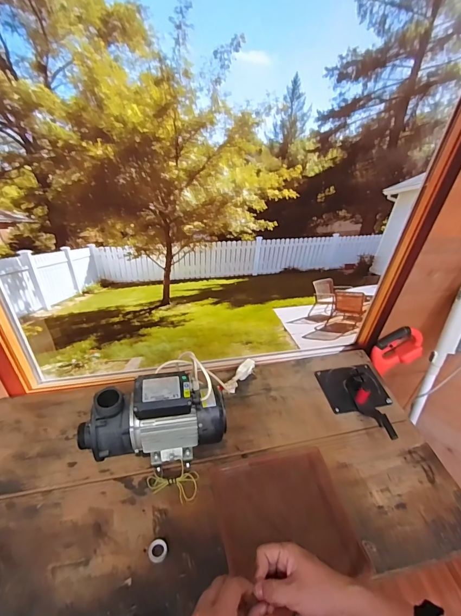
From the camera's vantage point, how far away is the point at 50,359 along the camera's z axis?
91.2 cm

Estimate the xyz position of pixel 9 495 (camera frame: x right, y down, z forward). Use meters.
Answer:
(-0.510, 0.432, 0.768)

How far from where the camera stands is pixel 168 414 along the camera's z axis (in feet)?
2.340

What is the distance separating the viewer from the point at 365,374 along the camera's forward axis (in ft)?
3.389

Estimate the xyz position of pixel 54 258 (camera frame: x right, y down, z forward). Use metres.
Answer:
(-0.387, -0.109, 0.733)

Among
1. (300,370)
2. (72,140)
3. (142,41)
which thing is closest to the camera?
(142,41)

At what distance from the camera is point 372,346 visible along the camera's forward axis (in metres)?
1.161

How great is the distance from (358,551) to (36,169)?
1.006 metres

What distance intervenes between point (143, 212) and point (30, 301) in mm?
352

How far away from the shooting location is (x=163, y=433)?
2.471 feet

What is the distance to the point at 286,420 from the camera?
96.0 cm

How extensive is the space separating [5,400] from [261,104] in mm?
1028

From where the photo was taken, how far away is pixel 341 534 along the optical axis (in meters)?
0.738

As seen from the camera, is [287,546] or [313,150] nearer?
[287,546]

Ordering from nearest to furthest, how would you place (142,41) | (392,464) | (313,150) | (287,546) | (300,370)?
(287,546), (142,41), (313,150), (392,464), (300,370)

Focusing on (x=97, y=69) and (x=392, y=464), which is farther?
(x=392, y=464)

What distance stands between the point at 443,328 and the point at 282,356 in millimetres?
531

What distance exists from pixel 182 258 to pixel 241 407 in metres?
0.474

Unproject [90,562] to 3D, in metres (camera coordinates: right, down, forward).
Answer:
(-0.285, 0.519, 0.680)

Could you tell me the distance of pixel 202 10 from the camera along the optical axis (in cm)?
52.4

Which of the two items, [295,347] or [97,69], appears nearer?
[97,69]

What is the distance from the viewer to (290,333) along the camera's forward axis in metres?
1.051

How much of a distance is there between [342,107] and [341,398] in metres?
0.777
